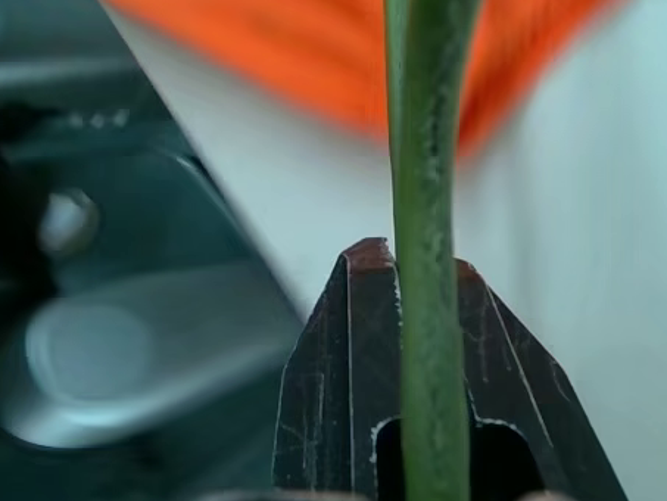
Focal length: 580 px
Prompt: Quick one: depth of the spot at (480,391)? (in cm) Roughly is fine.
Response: About 6 cm from the camera.

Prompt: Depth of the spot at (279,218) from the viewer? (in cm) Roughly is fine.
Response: The spot at (279,218) sits about 17 cm away.

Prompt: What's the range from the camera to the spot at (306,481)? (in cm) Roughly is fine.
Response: The spot at (306,481) sits about 6 cm away.

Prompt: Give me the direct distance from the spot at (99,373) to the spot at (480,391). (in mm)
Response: Somewhere around 302 mm.

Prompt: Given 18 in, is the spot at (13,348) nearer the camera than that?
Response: Yes.

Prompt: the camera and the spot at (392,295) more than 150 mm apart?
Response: No.

